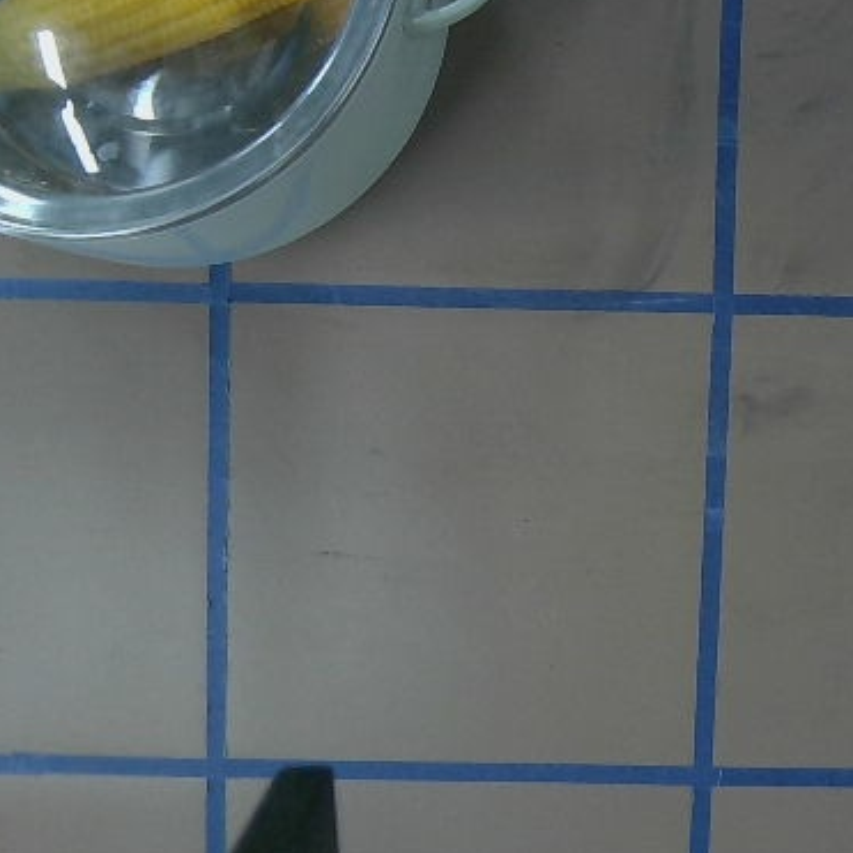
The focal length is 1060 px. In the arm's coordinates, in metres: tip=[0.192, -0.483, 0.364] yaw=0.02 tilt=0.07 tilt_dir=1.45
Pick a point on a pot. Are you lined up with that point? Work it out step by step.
Pot: pixel (44, 164)
Going straight down, the gripper lands at: (593, 491)
Gap right in the picture: about -0.214 m
Gap up in the picture: about 0.144 m
Picture right, in the arm's axes = (cos(yaw), sin(yaw)) = (cos(0.02), sin(0.02)) = (1.000, 0.020)
Picture up, in the arm's axes = (-sin(yaw), cos(yaw)) = (-0.020, 1.000)
Move = gap right * picture right + gap up * picture up = -0.214 * (1.000, 0.020) + 0.144 * (-0.020, 1.000) = (-0.217, 0.140) m
Target = tip + move = (0.192, -0.483) + (-0.217, 0.140) = (-0.025, -0.343) m
Distance to move = sqrt((-0.217)^2 + 0.140^2) = 0.258 m
Lined up (within 0.02 m)? 0.258 >= 0.02, so no
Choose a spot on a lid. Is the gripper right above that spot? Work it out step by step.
Lid: pixel (120, 88)
Going straight down, the gripper lands at: (593, 491)
Gap right in the picture: about -0.191 m
Gap up in the picture: about 0.177 m
Picture right, in the arm's axes = (cos(yaw), sin(yaw)) = (cos(0.02), sin(0.02)) = (1.000, 0.020)
Picture up, in the arm's axes = (-sin(yaw), cos(yaw)) = (-0.020, 1.000)
Move = gap right * picture right + gap up * picture up = -0.191 * (1.000, 0.020) + 0.177 * (-0.020, 1.000) = (-0.195, 0.173) m
Target = tip + move = (0.192, -0.483) + (-0.195, 0.173) = (-0.003, -0.310) m
Distance to move = sqrt((-0.195)^2 + 0.173^2) = 0.261 m
Lined up (within 0.02 m)? 0.261 >= 0.02, so no
